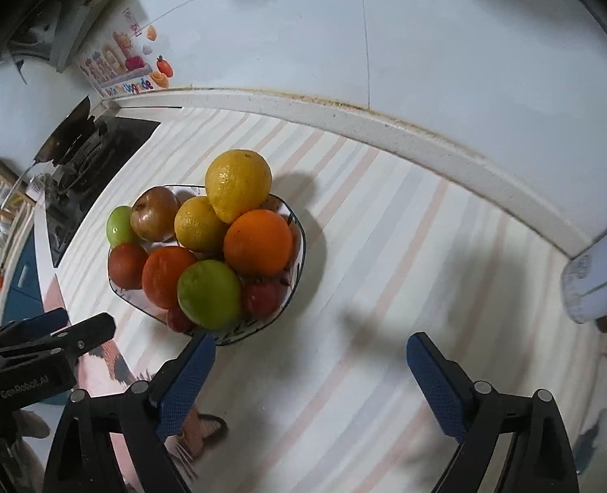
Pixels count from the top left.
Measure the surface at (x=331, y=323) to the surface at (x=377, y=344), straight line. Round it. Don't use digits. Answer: Four centimetres
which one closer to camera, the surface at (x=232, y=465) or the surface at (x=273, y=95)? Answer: The surface at (x=232, y=465)
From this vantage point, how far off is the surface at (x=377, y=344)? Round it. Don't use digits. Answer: Twenty centimetres
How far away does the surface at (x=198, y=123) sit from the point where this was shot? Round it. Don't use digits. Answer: Forty centimetres
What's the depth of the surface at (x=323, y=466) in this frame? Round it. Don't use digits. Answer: Fifteen centimetres
